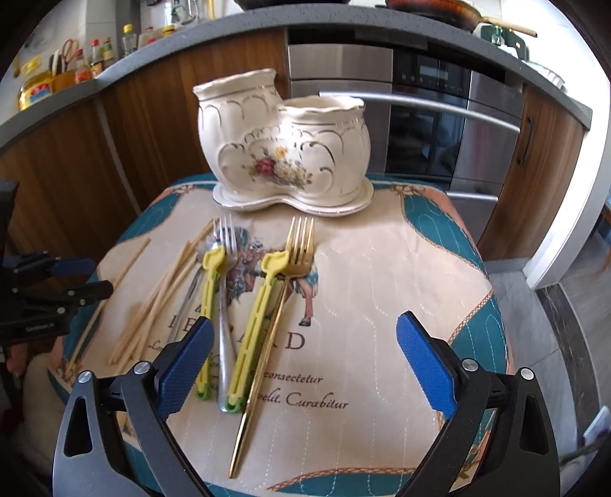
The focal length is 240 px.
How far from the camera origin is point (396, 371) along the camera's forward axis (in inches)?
5.06

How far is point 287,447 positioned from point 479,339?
0.491 feet

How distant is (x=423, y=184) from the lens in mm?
288

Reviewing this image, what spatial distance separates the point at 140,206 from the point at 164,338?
1.876 ft

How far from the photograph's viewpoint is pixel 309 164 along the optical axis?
189 millimetres

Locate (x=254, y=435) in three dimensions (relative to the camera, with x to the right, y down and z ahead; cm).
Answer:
(-3.0, 10.8, 10.6)

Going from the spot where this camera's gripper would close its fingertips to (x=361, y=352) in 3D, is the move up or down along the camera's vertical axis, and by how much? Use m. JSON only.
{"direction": "down", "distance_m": 0.029}

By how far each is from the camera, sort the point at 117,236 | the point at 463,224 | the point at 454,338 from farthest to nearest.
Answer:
1. the point at 117,236
2. the point at 463,224
3. the point at 454,338

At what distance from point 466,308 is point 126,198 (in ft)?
2.429

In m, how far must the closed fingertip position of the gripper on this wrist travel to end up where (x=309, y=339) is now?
0.032

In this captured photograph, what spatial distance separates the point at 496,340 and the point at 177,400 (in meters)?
0.203

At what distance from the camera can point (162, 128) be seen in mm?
404

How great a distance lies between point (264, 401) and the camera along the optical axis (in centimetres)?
12.2

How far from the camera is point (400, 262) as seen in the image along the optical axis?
195mm

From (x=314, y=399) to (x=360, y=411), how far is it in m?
0.029

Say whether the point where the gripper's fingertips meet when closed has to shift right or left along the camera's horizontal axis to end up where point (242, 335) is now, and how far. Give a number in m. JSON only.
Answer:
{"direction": "left", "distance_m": 0.047}

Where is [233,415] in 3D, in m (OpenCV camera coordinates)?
(-0.044, 0.100, 0.115)

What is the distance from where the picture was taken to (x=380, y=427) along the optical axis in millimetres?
104

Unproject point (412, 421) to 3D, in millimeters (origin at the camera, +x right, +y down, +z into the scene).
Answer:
(64, 100, 103)

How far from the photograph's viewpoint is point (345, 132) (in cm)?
17.3

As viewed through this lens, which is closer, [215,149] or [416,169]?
[215,149]

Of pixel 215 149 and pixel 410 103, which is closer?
pixel 215 149

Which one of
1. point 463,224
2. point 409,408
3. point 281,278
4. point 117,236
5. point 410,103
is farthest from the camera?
point 117,236

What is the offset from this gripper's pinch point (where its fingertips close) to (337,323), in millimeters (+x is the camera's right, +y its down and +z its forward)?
(21, 13, 31)

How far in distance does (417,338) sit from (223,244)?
19.4cm

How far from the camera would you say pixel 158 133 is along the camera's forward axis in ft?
1.350

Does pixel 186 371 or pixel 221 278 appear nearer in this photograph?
pixel 186 371
